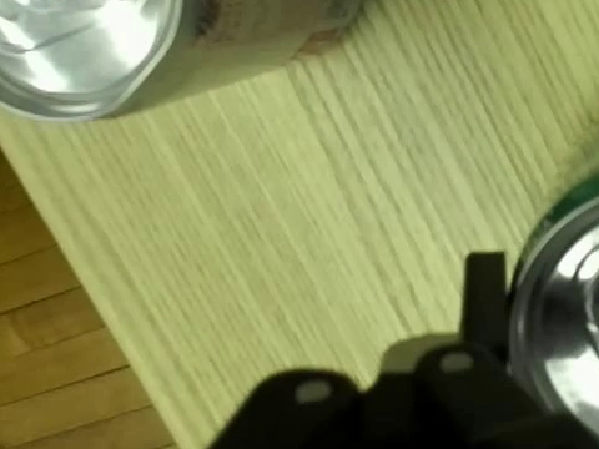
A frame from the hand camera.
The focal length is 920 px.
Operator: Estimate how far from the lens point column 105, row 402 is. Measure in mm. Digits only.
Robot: 1242
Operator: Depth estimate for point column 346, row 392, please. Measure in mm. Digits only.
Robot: 119
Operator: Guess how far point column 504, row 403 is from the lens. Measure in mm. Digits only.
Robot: 110
